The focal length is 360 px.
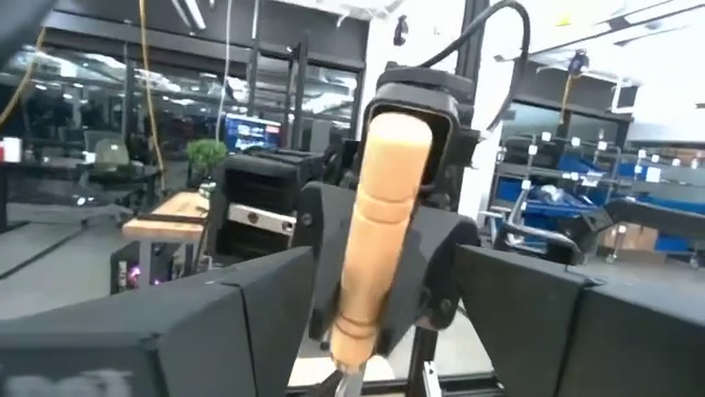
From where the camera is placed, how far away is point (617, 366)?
0.197ft

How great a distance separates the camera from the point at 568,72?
4928mm

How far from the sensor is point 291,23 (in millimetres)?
4540

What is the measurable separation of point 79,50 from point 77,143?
1025 mm

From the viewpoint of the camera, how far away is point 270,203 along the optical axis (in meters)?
0.197

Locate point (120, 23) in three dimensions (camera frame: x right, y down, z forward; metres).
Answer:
(-2.623, -1.994, 3.952)

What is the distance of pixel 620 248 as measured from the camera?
16.967 ft

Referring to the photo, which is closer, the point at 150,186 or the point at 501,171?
the point at 150,186

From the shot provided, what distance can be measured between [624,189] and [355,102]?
13.196 ft

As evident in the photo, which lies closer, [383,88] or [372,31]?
[383,88]

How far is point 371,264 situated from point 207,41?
4.898 metres

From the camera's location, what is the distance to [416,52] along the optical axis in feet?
14.477

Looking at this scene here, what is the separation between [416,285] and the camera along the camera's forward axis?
0.409 feet

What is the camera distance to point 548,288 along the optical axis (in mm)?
74

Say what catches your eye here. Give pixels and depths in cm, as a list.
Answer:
- light wooden trowel handle [379,221]: 10.1 cm

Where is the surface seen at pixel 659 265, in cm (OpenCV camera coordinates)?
(435.0, 90.3, 503.9)

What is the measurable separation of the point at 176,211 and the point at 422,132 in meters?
2.121

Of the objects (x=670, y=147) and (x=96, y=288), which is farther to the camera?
(x=670, y=147)
